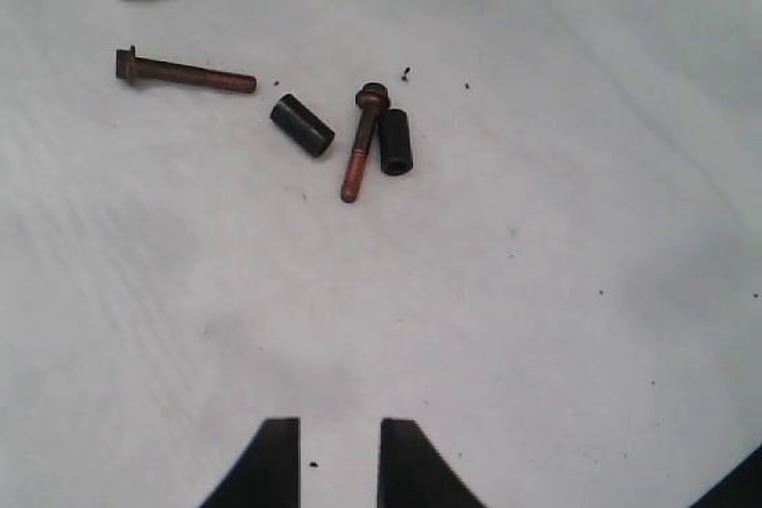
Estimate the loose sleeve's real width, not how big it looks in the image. Best guess: 18 mm.
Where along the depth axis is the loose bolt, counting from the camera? It's about 366 mm away.
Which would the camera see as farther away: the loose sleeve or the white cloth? The loose sleeve, by depth.
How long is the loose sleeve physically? It comes to about 37 mm.
